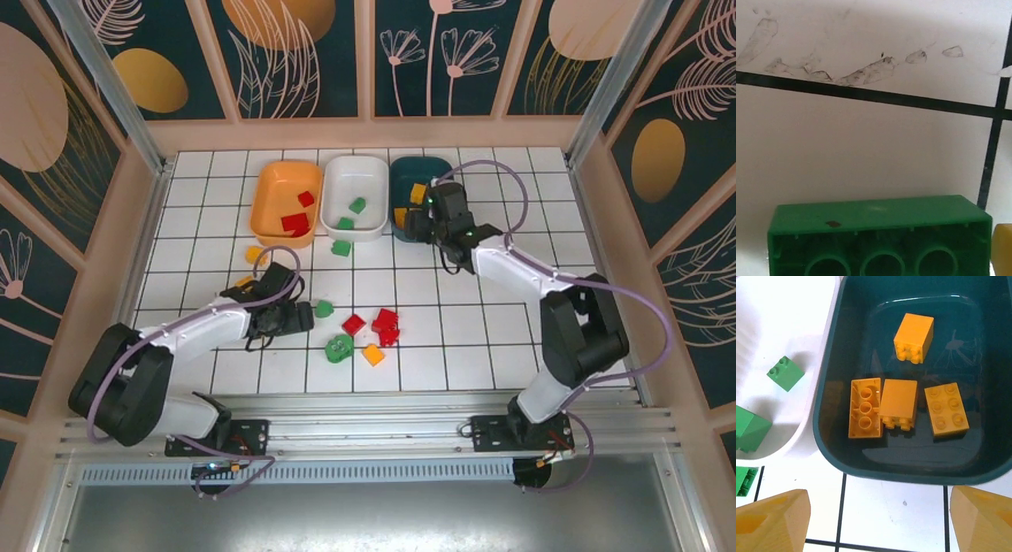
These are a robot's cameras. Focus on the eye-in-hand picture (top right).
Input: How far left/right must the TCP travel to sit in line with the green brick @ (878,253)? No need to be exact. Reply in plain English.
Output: It's 7 millimetres right.
